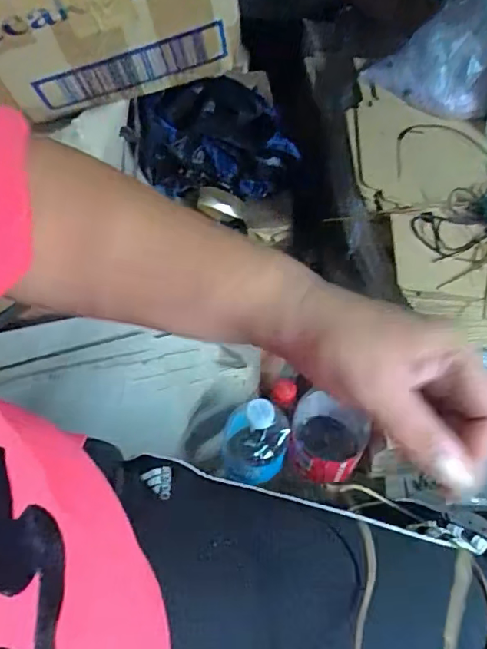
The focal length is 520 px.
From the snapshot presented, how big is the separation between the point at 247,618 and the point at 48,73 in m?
0.41

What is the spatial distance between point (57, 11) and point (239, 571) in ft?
1.29

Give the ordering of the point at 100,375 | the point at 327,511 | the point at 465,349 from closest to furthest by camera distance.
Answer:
the point at 465,349, the point at 327,511, the point at 100,375

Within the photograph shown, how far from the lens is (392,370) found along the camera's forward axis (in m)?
0.24

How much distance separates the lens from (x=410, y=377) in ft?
0.78

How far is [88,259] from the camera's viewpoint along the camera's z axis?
11.33 inches

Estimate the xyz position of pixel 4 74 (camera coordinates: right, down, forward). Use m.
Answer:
(-0.183, -0.192, 0.412)

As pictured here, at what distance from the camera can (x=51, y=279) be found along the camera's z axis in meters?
0.29

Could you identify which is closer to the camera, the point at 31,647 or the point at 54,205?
the point at 31,647

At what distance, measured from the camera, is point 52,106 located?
0.45 metres

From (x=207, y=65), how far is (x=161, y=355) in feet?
1.01

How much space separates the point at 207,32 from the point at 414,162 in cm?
22.3

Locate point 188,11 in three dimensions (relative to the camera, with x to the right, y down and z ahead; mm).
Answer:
(-41, -239, 399)

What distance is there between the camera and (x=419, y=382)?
0.24m

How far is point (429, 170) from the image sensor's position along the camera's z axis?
492 mm

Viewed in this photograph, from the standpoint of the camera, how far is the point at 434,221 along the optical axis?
0.44 m

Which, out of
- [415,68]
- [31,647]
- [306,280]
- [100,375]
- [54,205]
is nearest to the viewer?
[31,647]

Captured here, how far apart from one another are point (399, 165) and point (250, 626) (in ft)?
1.34

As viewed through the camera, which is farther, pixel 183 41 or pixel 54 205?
pixel 183 41

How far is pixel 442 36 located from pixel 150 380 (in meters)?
0.49

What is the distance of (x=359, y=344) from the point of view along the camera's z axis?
9.58 inches

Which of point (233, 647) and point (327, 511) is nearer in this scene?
point (233, 647)

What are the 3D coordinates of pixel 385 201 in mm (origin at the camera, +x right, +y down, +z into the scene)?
(129, -111, 461)
